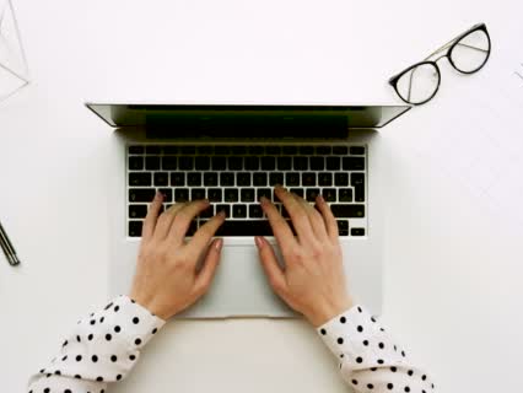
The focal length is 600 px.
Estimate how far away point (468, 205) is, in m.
0.735
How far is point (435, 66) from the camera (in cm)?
73.6
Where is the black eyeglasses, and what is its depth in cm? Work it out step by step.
Location: (429, 70)
Edges: (398, 95), (489, 36)
Size in the image = sqrt((489 - 398)**2 + (95 - 36)**2) = 108 px
Actual size ~ 13.3 cm
Depth = focal length * actual size / size in the image = 600 * 13.3 / 108 = 73.9 cm
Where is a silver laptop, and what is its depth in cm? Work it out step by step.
Location: (243, 177)
Edges: (113, 177), (388, 194)
Size in the image = sqrt((388 - 113)**2 + (194 - 177)**2) = 276 px
Actual size ~ 31.7 cm
Depth = focal length * actual size / size in the image = 600 * 31.7 / 276 = 68.9 cm
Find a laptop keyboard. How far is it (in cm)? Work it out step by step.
Location: (247, 182)
Edges: (129, 179), (365, 184)
Size in the image = sqrt((365 - 129)**2 + (184 - 179)**2) = 236 px
Actual size ~ 27.1 cm
Depth = focal length * actual size / size in the image = 600 * 27.1 / 236 = 68.9 cm
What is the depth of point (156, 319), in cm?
67.4
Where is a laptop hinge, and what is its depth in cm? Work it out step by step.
Location: (249, 128)
Edges: (146, 128), (345, 128)
Size in the image = 345 - 146 = 199 px
Actual size ~ 22.6 cm
Depth = focal length * actual size / size in the image = 600 * 22.6 / 199 = 68.1 cm
